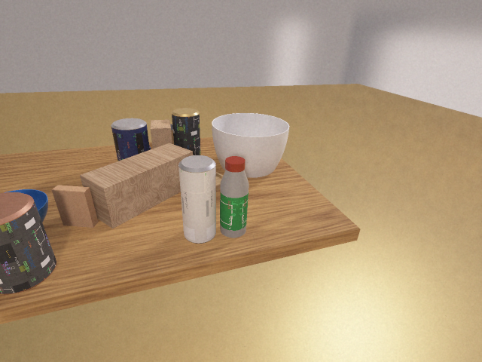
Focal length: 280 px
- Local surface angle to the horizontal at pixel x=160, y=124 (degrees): 1
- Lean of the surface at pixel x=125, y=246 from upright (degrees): 90
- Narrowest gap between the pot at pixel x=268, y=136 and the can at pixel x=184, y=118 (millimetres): 38
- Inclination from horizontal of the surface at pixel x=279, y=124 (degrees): 88
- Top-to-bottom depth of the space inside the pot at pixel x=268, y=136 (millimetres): 105
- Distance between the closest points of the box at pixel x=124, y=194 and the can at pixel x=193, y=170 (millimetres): 97
